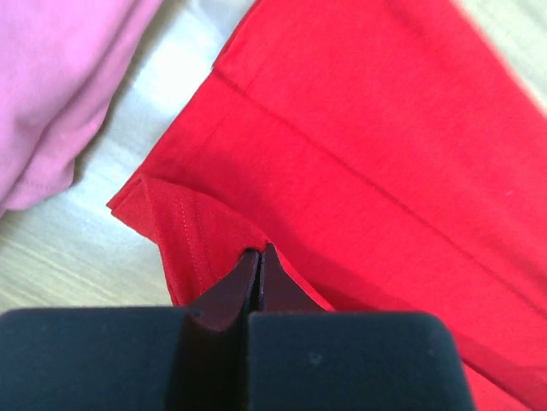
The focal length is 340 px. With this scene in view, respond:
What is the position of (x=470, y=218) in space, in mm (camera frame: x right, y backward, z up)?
(136, -231, -6)

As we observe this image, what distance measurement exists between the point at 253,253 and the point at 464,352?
22.5 centimetres

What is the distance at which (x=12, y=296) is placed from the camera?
0.20 metres

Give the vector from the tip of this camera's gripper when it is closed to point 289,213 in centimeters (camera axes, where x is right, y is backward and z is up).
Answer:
(1.5, -6.2, 1.6)

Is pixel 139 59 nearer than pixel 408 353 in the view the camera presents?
No

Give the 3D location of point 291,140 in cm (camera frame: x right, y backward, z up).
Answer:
(1.0, -20.0, 4.1)

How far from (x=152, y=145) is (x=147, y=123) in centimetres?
1.2

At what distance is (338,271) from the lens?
0.742 feet

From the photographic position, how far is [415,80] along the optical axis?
20.3cm

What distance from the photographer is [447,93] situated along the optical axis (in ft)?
0.68

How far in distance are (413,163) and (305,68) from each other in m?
0.09

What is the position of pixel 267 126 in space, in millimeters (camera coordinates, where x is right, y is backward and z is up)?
(-5, -196, 49)

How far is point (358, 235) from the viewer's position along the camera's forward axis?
0.729 ft

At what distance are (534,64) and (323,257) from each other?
7.29 inches

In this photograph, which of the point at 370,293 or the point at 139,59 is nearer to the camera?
the point at 139,59

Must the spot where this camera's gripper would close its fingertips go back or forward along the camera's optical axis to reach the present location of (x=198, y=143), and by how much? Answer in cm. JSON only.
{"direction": "forward", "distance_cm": 4.3}

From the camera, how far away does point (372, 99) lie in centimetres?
20.2

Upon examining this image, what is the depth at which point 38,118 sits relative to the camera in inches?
5.98

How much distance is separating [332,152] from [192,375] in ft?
0.58

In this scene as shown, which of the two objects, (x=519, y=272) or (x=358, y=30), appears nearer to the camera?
(x=358, y=30)

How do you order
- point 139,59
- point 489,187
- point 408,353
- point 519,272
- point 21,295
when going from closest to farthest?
point 408,353, point 139,59, point 21,295, point 489,187, point 519,272

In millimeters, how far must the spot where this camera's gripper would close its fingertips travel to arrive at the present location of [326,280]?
92

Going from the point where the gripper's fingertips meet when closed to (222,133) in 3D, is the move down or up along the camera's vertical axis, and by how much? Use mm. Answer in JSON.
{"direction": "up", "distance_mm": 63}

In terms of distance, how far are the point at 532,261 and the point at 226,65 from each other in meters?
0.26

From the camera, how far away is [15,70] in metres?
0.14

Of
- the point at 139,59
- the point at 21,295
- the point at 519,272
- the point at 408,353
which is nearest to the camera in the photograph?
the point at 408,353

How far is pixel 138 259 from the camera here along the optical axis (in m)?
0.20
